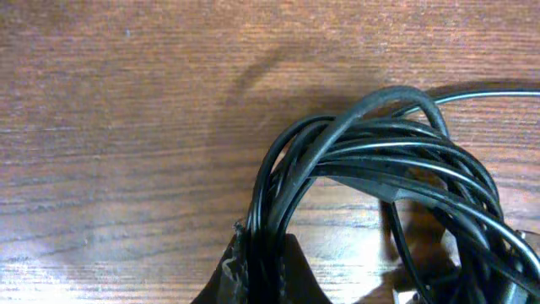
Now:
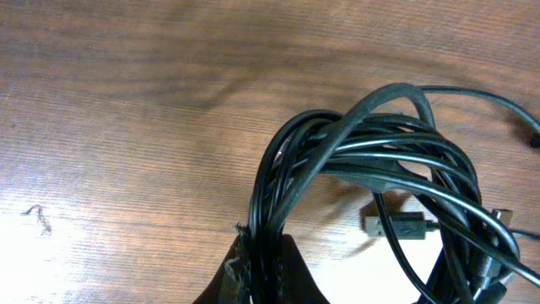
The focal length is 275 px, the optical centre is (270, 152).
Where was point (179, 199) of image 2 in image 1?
out of view
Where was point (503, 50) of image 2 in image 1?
[527, 127]
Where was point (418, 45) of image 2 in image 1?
hidden
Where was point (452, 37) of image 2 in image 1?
[456, 121]
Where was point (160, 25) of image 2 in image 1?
[70, 161]
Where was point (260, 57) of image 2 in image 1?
[203, 183]
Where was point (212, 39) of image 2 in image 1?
[138, 169]
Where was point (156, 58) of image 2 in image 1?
[68, 202]
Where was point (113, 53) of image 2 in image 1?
[11, 203]
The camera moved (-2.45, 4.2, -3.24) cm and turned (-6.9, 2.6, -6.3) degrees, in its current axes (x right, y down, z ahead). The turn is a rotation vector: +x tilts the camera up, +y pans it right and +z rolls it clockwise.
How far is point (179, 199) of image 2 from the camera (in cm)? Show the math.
Match in image 1: out of view, so can't triangulate
Depth by eye ~ 13.9 cm
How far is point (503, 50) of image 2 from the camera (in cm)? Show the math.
Match in image 1: (527, 127)
Lens distortion: small
Without the rotation = (527, 127) rotated by (6.9, -2.6, 6.3) degrees = (510, 122)
Shift in y = 122 - 50 = 72 px
Pixels from centre = 122 - 152 = -30 px
Depth = (focal length * move down - pixels from centre * move ahead) / shift = (275 * 4.2 - (-30) * (-3.24)) / 72 = (1155 - 97.2) / 72 = 1057.8 / 72 = 14.7 cm
